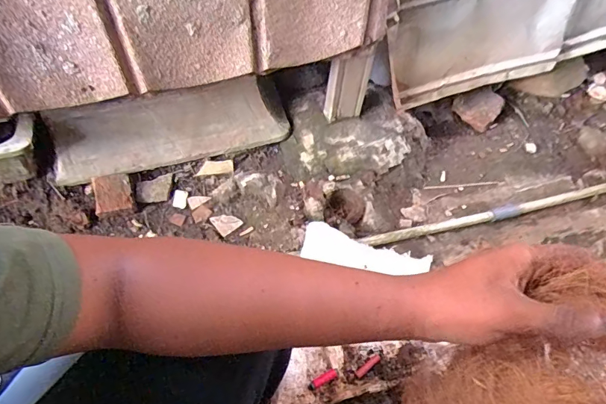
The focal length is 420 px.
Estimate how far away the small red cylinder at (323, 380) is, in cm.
77.3
